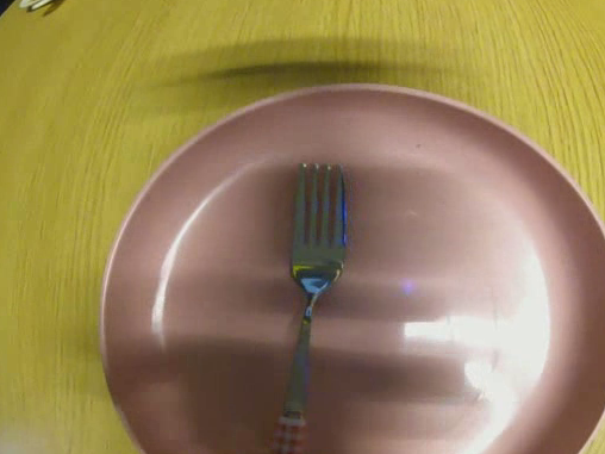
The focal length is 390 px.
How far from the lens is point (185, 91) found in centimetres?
20.3

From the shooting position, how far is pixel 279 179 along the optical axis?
16.3 cm

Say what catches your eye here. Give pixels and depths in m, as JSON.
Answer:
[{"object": "pink plate", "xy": [524, 176], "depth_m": 0.139}, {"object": "fork", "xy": [311, 271], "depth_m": 0.143}, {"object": "round wooden table", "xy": [48, 176], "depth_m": 0.214}]

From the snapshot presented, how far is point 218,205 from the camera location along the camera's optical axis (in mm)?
163

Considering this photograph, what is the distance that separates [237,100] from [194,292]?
0.373 ft

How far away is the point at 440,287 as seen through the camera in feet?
0.480

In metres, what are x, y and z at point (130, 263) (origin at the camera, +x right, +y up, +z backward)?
(-0.069, -0.014, -0.147)

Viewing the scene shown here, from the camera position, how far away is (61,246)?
7.85 inches

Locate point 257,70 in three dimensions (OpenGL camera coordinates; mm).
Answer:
(-22, 98, -195)

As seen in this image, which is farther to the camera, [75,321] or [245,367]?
[75,321]

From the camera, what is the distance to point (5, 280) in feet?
0.680

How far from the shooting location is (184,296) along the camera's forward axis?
0.158 metres

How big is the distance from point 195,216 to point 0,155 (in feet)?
0.702

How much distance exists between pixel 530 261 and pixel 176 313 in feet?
0.493

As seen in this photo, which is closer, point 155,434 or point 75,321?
point 155,434

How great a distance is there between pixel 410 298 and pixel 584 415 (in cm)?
9.4

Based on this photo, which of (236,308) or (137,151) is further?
(137,151)

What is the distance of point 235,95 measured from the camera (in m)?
0.194
